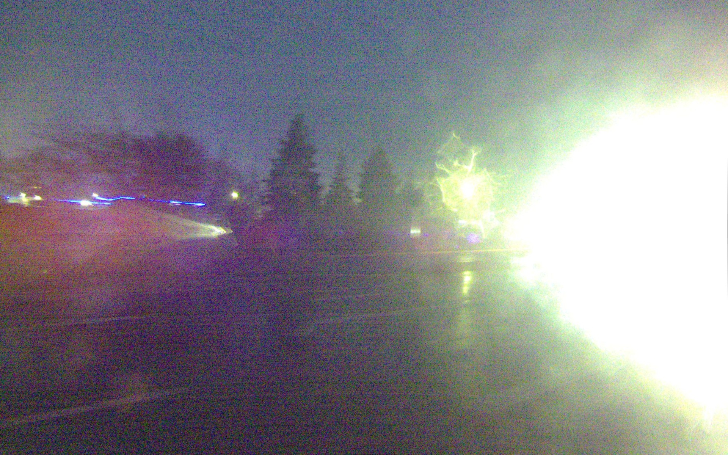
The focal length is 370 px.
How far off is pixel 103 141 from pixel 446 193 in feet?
103

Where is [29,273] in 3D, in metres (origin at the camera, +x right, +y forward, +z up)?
(-15.52, 17.20, -1.91)

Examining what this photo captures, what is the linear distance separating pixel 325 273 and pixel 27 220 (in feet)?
51.9

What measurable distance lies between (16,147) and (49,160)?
6.47ft

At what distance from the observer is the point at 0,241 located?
16697 millimetres

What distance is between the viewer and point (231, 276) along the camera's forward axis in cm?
1096

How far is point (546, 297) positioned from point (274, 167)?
28.1 meters

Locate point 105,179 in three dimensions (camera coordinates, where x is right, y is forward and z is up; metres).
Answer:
(-13.51, 19.28, 2.52)

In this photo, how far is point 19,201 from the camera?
1777 centimetres

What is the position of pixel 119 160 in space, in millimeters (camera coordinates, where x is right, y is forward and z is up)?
(-13716, 20720, 3709)

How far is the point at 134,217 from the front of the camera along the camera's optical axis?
68.0 ft

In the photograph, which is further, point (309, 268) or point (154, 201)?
point (154, 201)

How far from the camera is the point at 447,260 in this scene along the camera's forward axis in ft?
50.9

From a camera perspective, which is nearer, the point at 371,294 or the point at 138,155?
the point at 371,294

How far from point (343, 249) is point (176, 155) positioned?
428 inches

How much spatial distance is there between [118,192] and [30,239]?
4170 mm

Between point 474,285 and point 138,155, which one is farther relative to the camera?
point 138,155

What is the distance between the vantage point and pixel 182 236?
70.6 ft

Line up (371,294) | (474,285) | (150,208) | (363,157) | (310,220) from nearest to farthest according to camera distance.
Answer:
(371,294) < (474,285) < (150,208) < (310,220) < (363,157)

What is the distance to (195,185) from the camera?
22419mm

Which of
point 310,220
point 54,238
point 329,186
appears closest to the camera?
point 54,238

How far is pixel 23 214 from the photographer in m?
18.1

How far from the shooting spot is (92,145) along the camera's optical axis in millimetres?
19786
